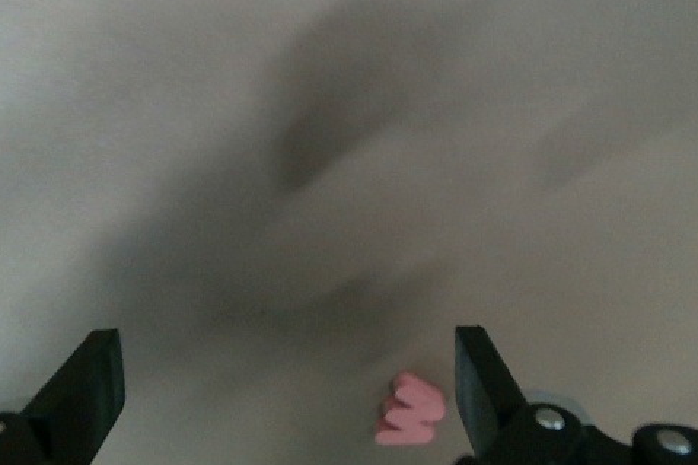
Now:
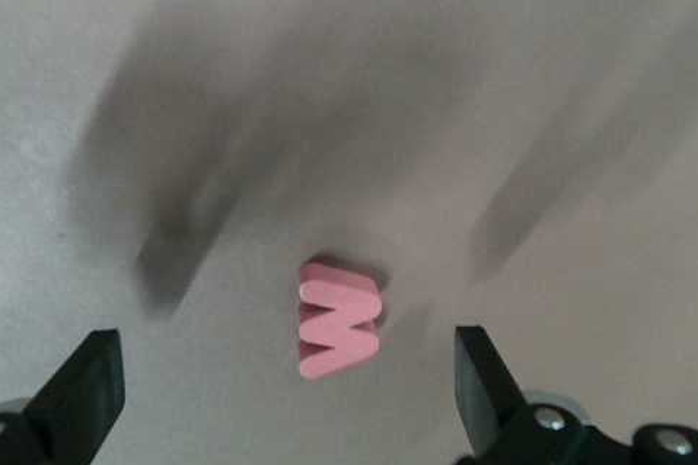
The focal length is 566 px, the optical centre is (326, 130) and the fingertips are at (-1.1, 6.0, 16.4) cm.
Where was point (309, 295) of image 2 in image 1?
[400, 394]
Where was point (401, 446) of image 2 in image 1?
out of view
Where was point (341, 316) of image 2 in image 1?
[416, 413]
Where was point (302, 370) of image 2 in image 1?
[379, 439]
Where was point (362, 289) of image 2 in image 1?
[435, 400]
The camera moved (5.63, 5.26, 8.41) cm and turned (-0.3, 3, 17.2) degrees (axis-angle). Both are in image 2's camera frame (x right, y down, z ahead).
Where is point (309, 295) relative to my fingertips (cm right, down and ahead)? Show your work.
Match in image 1: (400, 394)
Lens distortion: small
With the camera's turn undone = (400, 394) rotated by (0.3, -3, -17.2) degrees = (444, 359)
Disparity in x = 444 - 309 = 135 px
Pixels from centre = 444 - 326 = 118 px
Depth = (focal length * move right - pixels from centre * move ahead) / disparity = (566 * 5.63 - 118 * 8.41) / 135 = (3186.58 - 992.38) / 135 = 2194.2 / 135 = 16.3 cm
Right of the camera = (x - centre x) * depth / focal length = (309 - 326) * 16.3 / 566 = -0.5 cm
Down from the camera = (y - centre y) * depth / focal length = (295 - 130) * 16.3 / 566 = 4.8 cm
From the fingertips = (right, down, depth) - fingertips = (-0.5, 4.8, 16.3) - (-1.1, 6.0, 16.4) = (0.6, -1.2, -0.1) cm
Is that point where the fingertips would close? maybe
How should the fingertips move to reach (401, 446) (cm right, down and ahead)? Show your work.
Match in image 1: out of view, so can't triangulate
Depth by eye: about 19.4 cm
Right of the camera: about 2.6 cm
Down from the camera: about 11.0 cm
From the fingertips = (right, down, depth) - fingertips = (2.6, 11.0, 19.4) - (-1.1, 6.0, 16.4) = (3.7, 5.0, 3.0) cm
Is that point where the fingertips would close? no
